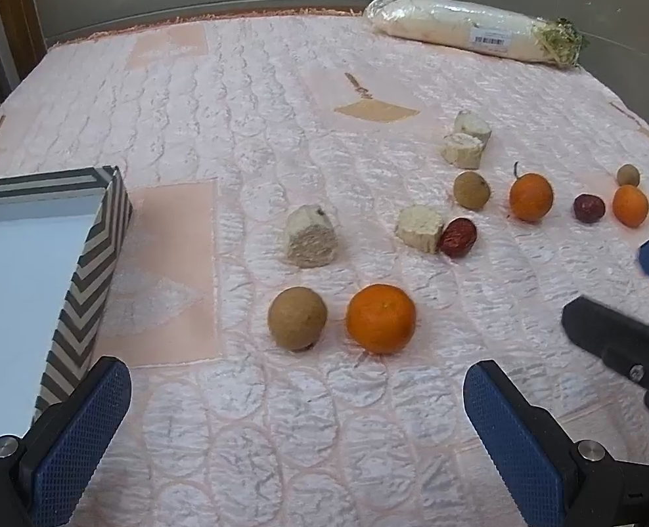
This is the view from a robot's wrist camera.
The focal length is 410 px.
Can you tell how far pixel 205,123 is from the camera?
31.0 centimetres.
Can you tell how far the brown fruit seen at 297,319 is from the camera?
16.9 centimetres.
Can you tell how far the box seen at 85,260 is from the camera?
16.7 centimetres.
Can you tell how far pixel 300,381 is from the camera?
16.9 centimetres.
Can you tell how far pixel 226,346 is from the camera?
17.9 centimetres.
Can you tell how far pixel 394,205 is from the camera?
25.2 centimetres.
